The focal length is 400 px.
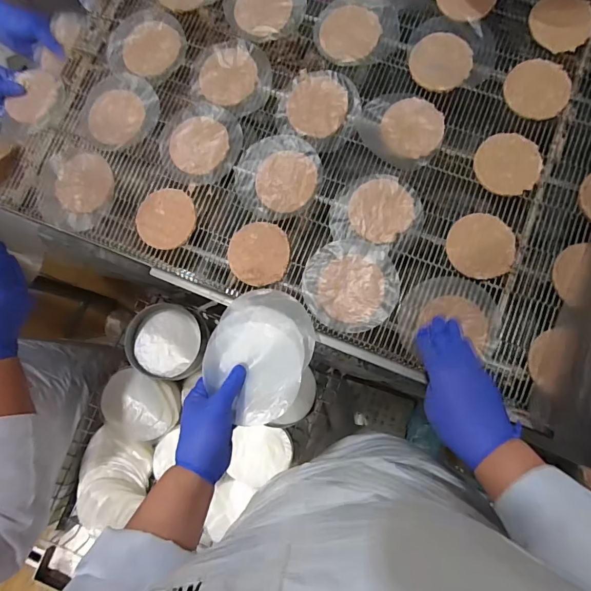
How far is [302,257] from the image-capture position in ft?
1.756

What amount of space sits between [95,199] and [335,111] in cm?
36.6

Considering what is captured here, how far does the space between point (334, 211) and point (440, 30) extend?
1.026ft

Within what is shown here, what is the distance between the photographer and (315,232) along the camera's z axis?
54.3 cm

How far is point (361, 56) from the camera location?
575 millimetres

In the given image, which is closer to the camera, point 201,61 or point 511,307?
point 511,307

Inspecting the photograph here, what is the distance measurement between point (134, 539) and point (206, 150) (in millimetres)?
478

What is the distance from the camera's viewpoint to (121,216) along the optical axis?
1.868ft

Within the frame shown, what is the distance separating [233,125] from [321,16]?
0.717 feet

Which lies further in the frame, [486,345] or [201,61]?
[201,61]

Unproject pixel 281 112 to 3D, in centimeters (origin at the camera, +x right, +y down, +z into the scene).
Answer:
(-2.0, -26.5, 57.2)

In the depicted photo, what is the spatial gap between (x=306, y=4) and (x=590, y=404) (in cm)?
64.5

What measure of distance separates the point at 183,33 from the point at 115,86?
0.131 metres

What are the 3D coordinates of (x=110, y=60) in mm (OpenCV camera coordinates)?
(-282, -358, 603)

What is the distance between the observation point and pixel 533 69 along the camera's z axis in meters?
0.550

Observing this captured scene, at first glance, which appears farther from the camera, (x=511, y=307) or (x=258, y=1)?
(x=258, y=1)

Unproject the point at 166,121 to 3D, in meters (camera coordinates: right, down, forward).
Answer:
(-0.189, -0.257, 0.584)

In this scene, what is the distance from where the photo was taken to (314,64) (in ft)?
1.911

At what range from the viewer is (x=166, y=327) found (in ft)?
2.591

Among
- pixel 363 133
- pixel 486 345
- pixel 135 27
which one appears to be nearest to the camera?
pixel 486 345

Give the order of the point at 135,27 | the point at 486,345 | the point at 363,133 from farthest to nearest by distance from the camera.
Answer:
1. the point at 135,27
2. the point at 363,133
3. the point at 486,345

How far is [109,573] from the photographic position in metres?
0.341

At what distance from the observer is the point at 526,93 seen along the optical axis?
548mm
